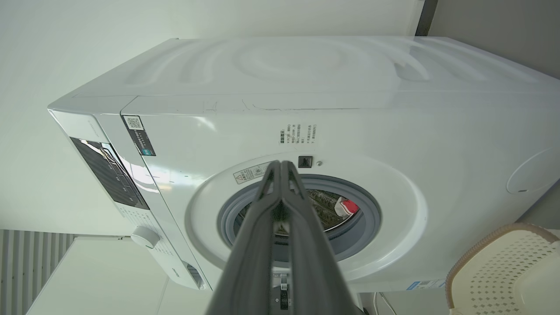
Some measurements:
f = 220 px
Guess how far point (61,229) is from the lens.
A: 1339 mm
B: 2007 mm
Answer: A
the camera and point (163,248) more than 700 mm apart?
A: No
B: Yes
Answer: A
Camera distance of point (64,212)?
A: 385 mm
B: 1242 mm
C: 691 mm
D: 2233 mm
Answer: B
